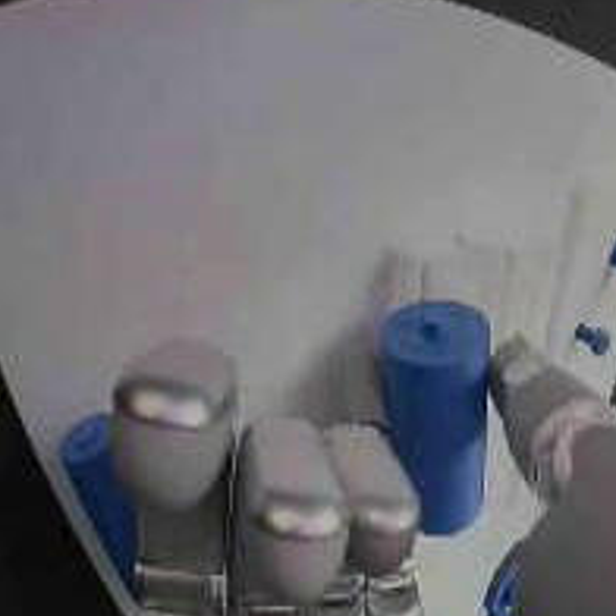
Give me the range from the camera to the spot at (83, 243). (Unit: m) 0.10
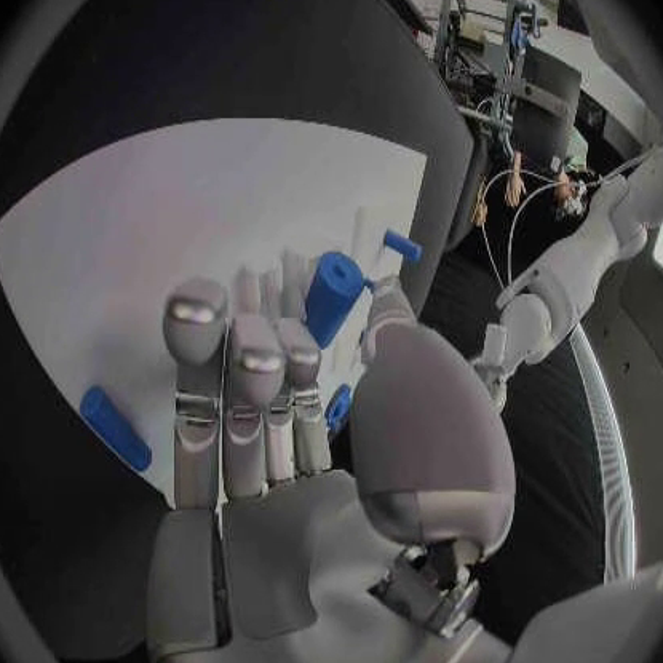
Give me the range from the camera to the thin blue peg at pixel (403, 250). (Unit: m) 0.23
